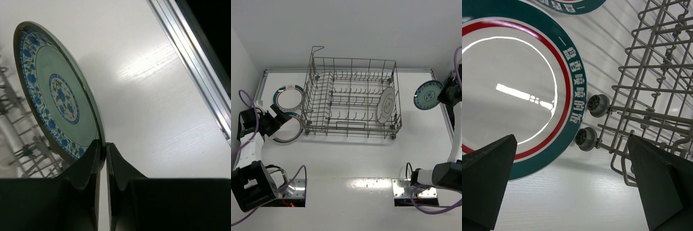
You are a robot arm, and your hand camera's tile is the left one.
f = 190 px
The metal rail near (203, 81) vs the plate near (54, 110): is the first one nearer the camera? No.
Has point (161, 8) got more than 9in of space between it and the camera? Yes.
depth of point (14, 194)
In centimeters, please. Close to 3.1cm.
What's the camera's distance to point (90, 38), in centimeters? 37.3cm from the camera.
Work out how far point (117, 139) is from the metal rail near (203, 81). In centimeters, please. I get 20.8cm.
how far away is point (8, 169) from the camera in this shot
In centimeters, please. Estimated at 31.5cm.
